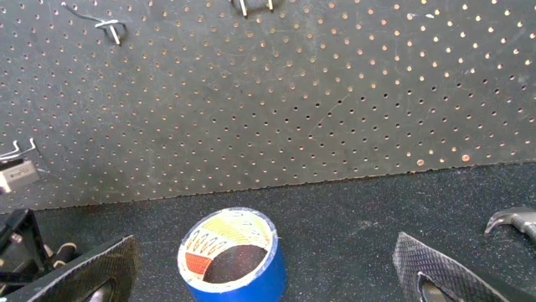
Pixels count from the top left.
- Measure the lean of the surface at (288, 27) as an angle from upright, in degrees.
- ~8 deg.
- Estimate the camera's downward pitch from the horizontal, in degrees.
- ~30 deg.
